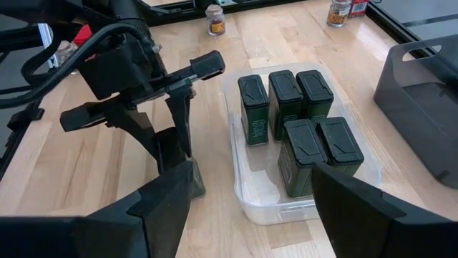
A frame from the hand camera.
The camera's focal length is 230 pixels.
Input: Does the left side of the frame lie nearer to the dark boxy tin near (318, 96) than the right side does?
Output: No
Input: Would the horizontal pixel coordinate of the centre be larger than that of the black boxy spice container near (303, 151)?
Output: No
